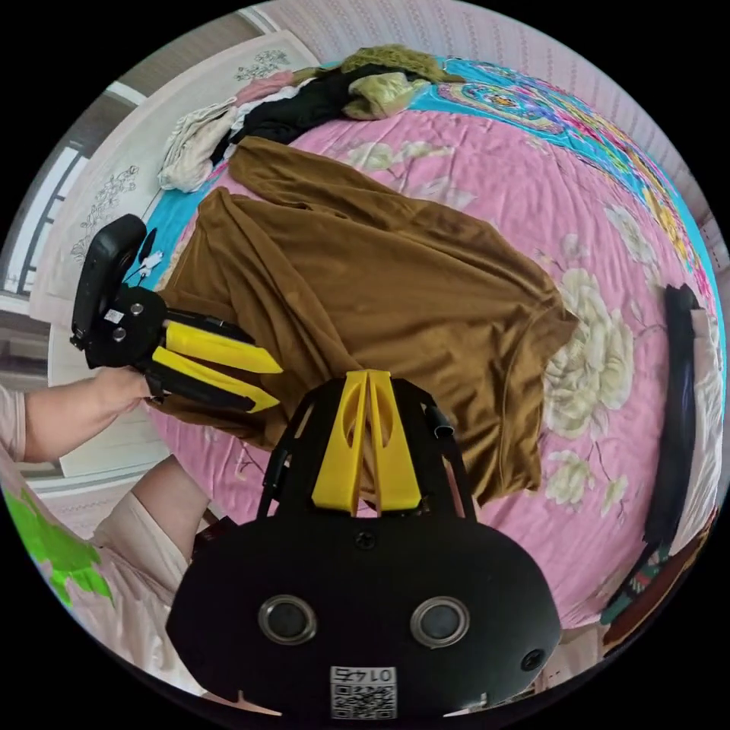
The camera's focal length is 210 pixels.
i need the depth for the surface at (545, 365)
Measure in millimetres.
About 183mm.
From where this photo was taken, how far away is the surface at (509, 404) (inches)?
About 7.3in.
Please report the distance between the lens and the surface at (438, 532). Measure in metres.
About 0.045m.
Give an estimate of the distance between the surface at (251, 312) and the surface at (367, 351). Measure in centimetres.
About 15.9cm.
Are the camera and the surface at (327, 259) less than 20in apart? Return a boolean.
True
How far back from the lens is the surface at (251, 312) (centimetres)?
About 24.3cm.
